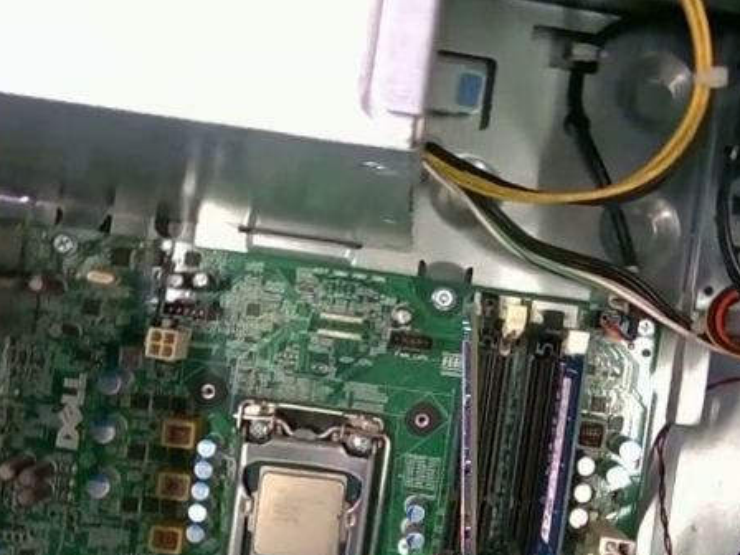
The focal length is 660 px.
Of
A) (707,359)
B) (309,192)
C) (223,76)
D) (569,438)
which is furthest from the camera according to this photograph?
(707,359)

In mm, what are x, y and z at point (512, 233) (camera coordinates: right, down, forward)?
(48, -15, 219)

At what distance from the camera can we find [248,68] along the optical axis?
9.1 cm

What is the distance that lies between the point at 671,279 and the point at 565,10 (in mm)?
107

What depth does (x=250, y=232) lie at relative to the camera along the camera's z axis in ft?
0.788

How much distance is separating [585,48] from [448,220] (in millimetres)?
80

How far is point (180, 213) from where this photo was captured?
226 millimetres

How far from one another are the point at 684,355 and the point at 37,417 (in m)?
0.231

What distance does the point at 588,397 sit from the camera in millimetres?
223

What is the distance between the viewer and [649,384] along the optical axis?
223 mm

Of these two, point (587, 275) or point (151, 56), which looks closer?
point (151, 56)

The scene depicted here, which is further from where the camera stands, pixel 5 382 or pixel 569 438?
pixel 5 382

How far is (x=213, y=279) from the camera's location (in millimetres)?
233

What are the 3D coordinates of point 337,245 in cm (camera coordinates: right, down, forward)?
(-1.1, -1.1, 23.7)

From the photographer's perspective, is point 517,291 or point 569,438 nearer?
point 569,438

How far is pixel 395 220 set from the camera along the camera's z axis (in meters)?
0.161

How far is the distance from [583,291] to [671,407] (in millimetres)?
54

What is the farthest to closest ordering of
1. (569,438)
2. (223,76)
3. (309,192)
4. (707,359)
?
(707,359), (569,438), (309,192), (223,76)

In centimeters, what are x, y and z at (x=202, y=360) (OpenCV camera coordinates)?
(-5.8, 2.9, 23.3)

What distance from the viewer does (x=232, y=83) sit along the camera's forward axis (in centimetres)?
9.2

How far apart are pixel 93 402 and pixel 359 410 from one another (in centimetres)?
9.3

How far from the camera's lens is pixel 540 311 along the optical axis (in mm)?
224

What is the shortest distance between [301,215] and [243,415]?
0.081 meters
